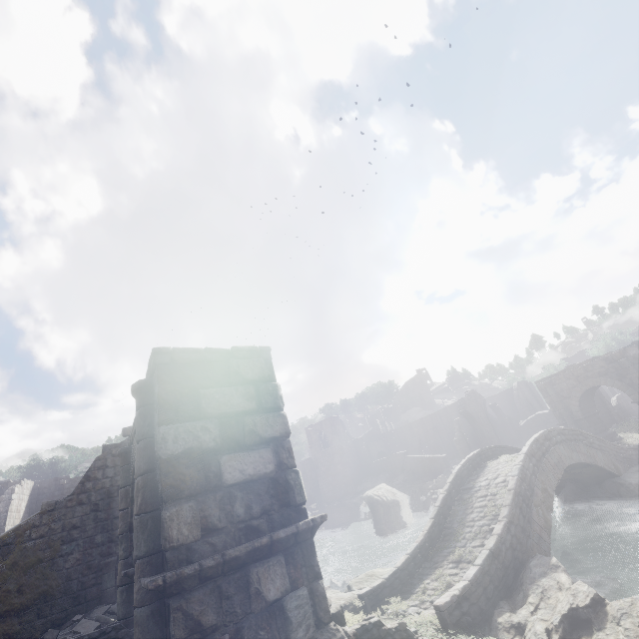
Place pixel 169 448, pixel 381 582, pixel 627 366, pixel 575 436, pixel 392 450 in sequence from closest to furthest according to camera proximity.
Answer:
pixel 169 448
pixel 381 582
pixel 575 436
pixel 627 366
pixel 392 450

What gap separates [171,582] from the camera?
4613mm

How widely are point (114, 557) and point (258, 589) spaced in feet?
38.0

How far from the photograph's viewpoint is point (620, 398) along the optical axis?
120ft

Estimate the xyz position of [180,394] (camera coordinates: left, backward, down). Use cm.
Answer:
(271, -621, 146)

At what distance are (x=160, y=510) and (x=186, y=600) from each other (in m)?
1.41

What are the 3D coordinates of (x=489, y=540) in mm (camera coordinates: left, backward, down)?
(-5703, -10703, 7409)

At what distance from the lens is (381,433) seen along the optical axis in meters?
56.3

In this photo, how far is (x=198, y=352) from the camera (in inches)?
267

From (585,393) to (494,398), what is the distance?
27.4 m

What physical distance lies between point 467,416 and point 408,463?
1032 cm

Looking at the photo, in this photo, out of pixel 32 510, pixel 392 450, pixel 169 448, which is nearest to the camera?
pixel 169 448

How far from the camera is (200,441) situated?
5.88 meters

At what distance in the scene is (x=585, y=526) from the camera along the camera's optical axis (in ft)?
53.6

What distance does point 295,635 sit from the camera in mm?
5094

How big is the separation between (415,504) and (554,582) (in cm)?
2715

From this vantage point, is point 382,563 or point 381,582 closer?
point 381,582

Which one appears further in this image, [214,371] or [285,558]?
[214,371]

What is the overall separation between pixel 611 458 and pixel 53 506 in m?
26.2

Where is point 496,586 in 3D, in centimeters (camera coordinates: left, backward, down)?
(-538, -970, 810)

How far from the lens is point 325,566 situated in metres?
23.1

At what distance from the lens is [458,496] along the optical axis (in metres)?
15.3

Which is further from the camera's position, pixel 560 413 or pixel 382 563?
pixel 560 413
